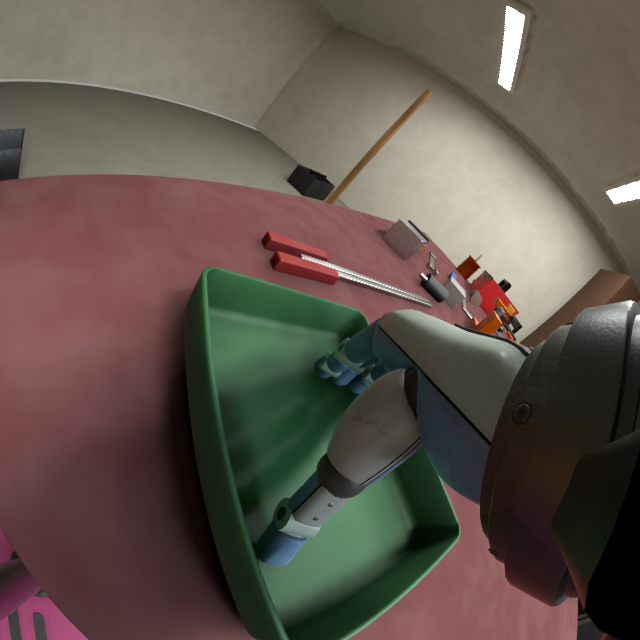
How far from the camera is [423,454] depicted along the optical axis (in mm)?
153

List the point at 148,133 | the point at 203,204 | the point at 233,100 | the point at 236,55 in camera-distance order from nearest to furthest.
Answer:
the point at 203,204
the point at 148,133
the point at 236,55
the point at 233,100

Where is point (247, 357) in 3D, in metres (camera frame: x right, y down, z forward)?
(-0.042, 0.022, 0.157)

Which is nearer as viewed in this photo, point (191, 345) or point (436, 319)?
point (436, 319)

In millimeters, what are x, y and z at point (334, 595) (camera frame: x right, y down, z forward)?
(7, 131, 85)

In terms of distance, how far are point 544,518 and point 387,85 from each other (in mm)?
5971

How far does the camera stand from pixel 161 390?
0.113 meters

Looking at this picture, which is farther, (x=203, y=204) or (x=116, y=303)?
(x=203, y=204)

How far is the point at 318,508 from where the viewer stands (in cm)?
8.0

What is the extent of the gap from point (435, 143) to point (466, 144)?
0.549 metres

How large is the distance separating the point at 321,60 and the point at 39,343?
6928mm

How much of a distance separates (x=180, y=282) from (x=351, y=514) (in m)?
0.173

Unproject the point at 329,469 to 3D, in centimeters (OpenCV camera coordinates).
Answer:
(0.3, 4.8, 8.0)

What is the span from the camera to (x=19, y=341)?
0.071 m

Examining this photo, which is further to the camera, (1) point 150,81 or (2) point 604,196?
(1) point 150,81

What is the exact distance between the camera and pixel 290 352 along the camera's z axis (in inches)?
7.23

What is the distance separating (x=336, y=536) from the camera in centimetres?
11.2

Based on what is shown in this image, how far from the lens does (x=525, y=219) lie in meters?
3.485

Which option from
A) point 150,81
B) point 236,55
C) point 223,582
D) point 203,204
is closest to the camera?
point 223,582

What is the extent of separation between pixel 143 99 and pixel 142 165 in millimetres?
2667

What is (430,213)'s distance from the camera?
425.9 centimetres

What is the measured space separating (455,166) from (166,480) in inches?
202.16

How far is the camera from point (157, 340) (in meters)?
0.127
